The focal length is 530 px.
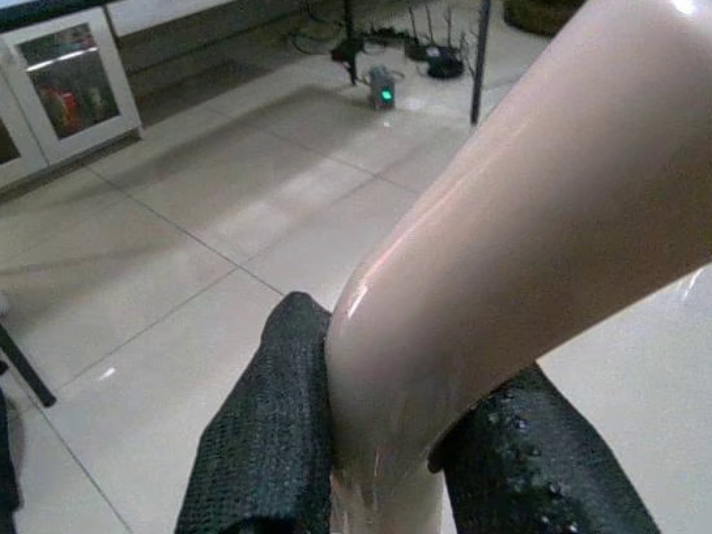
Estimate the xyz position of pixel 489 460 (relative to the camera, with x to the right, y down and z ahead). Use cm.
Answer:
(1.5, 2.2, 6.2)

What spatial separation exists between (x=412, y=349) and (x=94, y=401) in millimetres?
1092

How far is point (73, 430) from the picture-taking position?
954 millimetres

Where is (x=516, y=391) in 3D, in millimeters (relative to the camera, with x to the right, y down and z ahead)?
(19, 15, 65)

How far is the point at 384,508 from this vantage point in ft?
0.274

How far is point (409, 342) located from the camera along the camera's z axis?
6.4 centimetres

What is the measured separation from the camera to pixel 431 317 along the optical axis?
62 mm

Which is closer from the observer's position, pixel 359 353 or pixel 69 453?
pixel 359 353

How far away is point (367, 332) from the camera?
67 mm

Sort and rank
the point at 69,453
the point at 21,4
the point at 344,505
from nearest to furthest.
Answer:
the point at 344,505 < the point at 21,4 < the point at 69,453

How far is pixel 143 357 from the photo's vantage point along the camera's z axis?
107.2 centimetres

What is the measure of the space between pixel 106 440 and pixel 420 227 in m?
1.035

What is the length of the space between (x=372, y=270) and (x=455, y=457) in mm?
26

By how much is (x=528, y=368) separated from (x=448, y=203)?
25 mm

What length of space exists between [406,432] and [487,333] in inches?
0.73

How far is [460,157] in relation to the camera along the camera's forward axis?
6.4 cm

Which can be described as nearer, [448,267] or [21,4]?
[448,267]

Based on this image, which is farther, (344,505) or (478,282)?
(344,505)

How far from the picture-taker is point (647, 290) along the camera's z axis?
63 millimetres

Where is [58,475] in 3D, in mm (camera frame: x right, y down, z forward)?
(-515, 361, 890)

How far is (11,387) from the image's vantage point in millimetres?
1029

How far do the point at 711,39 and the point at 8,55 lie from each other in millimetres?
1718

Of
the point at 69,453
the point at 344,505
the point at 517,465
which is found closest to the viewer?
the point at 517,465
